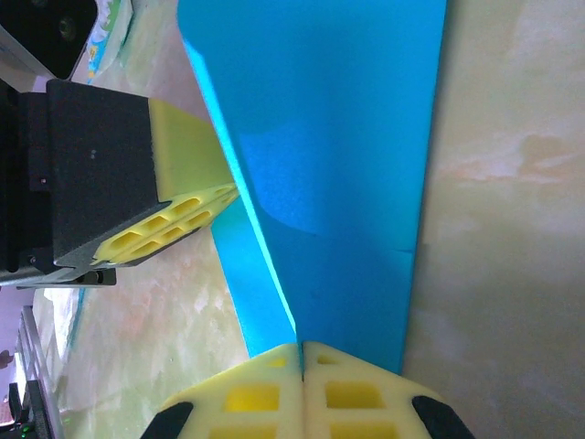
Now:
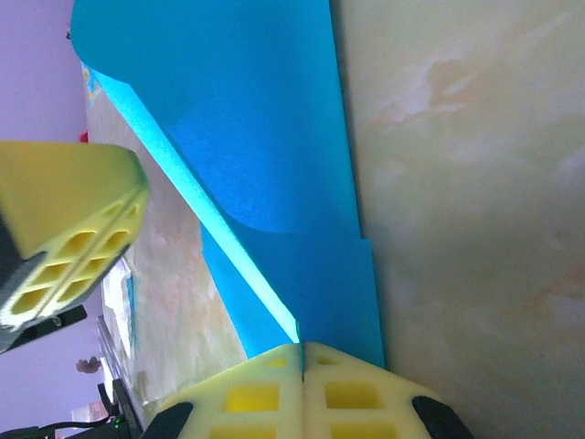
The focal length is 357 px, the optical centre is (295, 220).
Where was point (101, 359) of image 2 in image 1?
[14, 355]
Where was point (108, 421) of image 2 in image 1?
[12, 428]
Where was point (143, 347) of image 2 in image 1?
[82, 348]
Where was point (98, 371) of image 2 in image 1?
[7, 368]
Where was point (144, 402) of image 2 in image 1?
[67, 412]
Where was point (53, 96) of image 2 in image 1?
hidden
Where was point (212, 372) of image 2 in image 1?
[178, 391]
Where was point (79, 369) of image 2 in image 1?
out of view
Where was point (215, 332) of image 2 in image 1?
[193, 348]
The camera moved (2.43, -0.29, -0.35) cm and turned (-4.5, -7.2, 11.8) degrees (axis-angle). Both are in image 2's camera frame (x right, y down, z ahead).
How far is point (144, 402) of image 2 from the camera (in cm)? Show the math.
Same point in image 1: (67, 412)
Lens distortion: small
With the camera's turn undone = (67, 412) rotated by (4.5, 7.2, -11.8) degrees = (169, 401)
Parallax in x = 169 - 144 = 25 px
Pixels from centre = 169 - 295 = -126 px
Depth = (focal length × move right - pixels from centre × move ahead) / parallax = (357 × 2.43 - (-126) × (-0.35)) / 25 = (867.51 - 44.1) / 25 = 823.41 / 25 = 32.9 cm
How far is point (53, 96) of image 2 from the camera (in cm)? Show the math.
Same point in image 1: hidden, so can't triangulate
Depth by eye ≈ 57.6 cm
